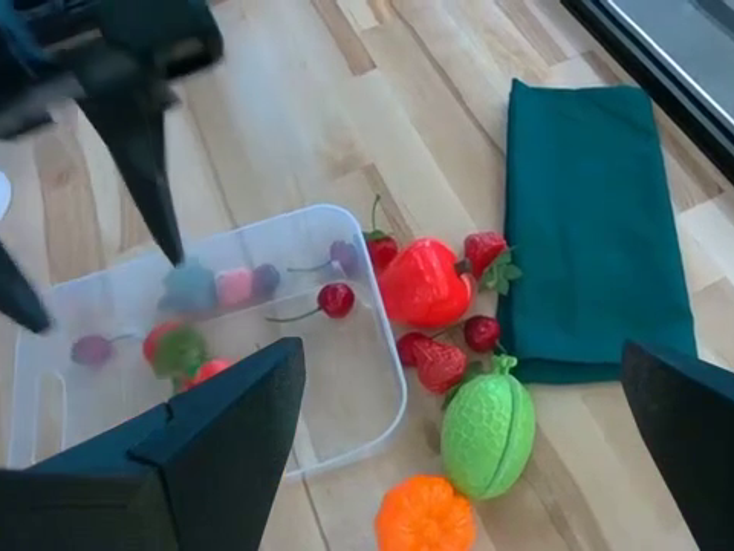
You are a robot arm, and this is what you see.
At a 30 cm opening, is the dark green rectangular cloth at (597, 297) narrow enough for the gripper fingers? yes
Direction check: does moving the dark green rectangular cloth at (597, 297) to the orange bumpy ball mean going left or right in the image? left
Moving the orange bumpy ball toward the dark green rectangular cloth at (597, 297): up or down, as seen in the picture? up
